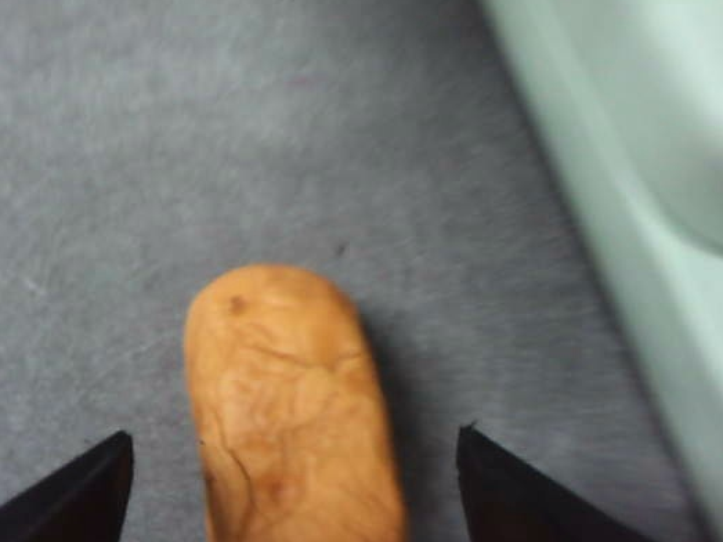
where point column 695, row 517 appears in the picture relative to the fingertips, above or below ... below
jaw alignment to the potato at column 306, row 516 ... 0 cm right and 2 cm down
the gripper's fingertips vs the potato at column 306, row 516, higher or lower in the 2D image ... higher
